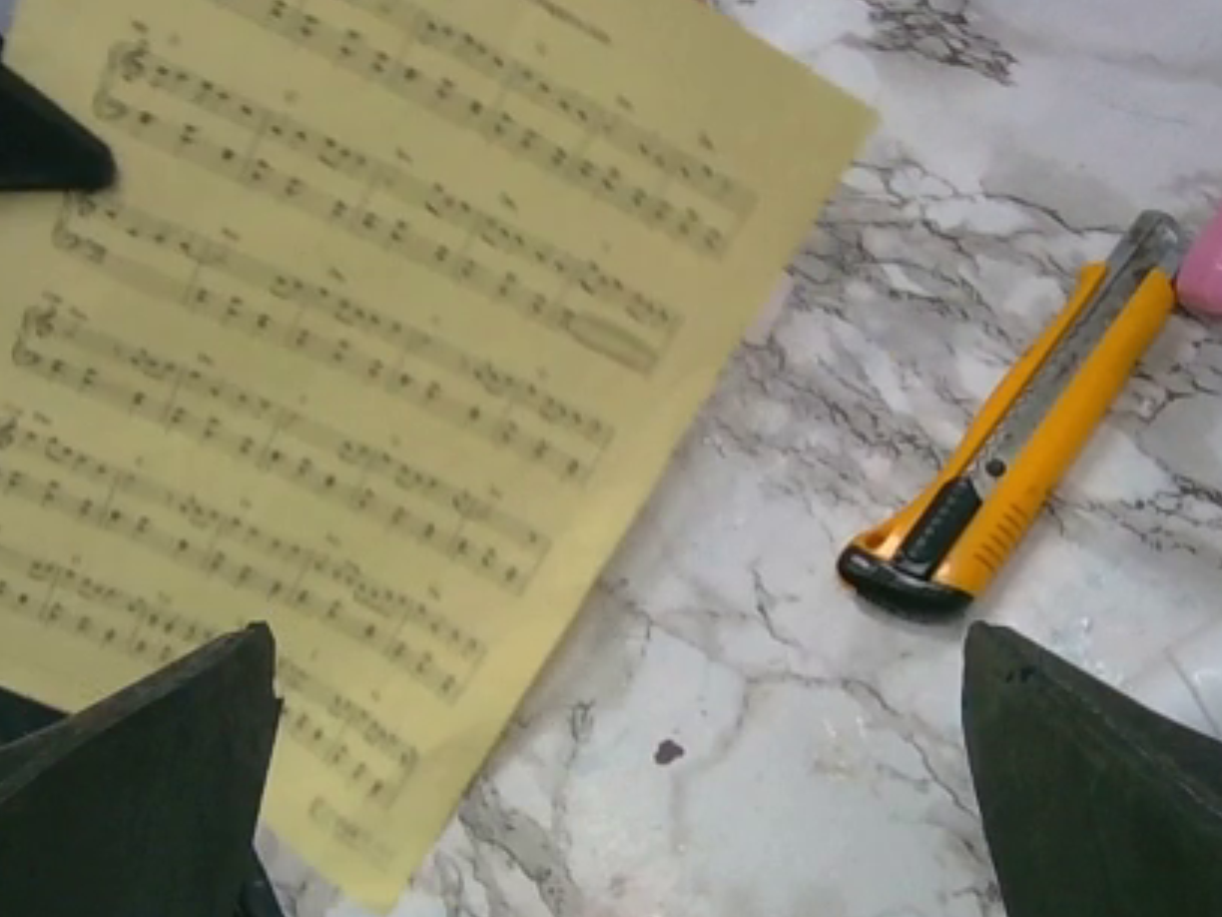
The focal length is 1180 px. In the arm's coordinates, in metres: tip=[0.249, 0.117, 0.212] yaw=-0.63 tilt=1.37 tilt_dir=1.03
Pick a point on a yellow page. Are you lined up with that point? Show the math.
Yellow page: at (354, 376)
Where the gripper would land if lowered vertically: (938, 893)
Offset right in the picture: about -0.131 m
Offset up in the picture: about 0.137 m
Picture right, in the arm's axes = (cos(yaw), sin(yaw)) = (cos(-0.63), sin(-0.63)) = (0.808, -0.589)
Picture up, in the arm's axes = (-sin(yaw), cos(yaw)) = (0.589, 0.808)
Move = offset right * picture right + offset up * picture up = -0.131 * (0.808, -0.589) + 0.137 * (0.589, 0.808) = (-0.025, 0.188) m
Goal = tip + move = (0.249, 0.117) + (-0.025, 0.188) = (0.224, 0.305) m
Length of the move = sqrt((-0.025)^2 + 0.188^2) = 0.190 m
Lined up (within 0.02 m)? 0.190 >= 0.02, so no
